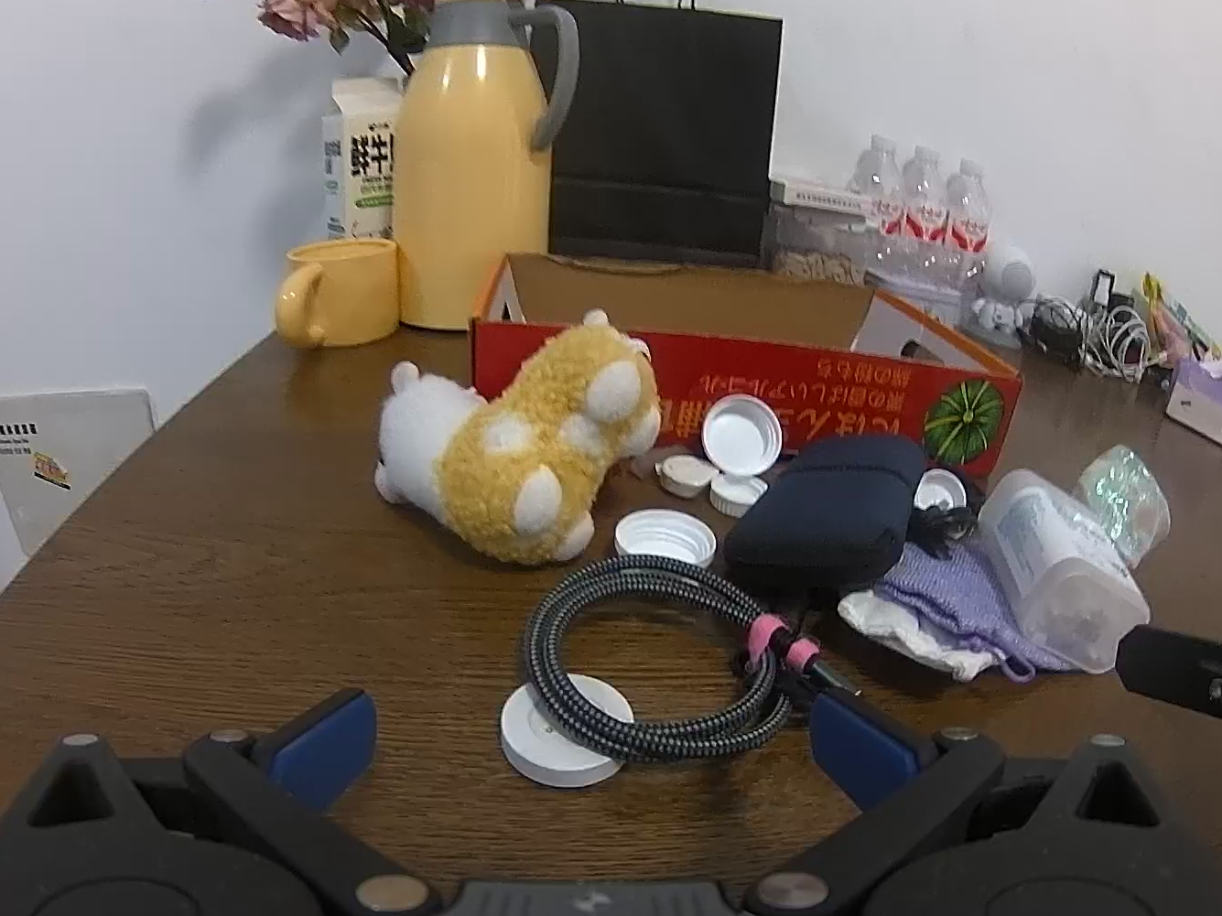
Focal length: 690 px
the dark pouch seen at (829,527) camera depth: 25.5 cm.
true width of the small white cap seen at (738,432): 4.3 cm.
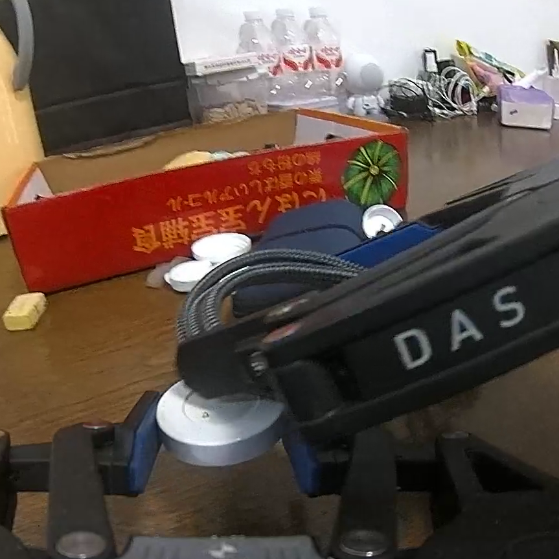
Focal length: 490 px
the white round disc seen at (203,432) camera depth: 12.0 cm.
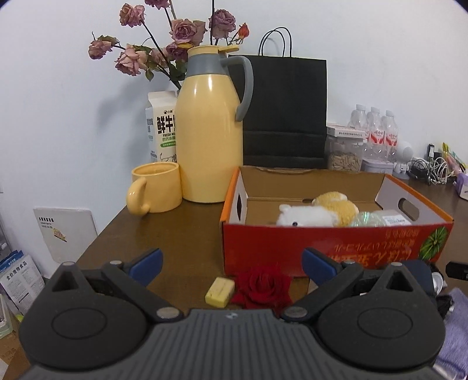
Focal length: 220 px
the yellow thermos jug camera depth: 37.4 cm.
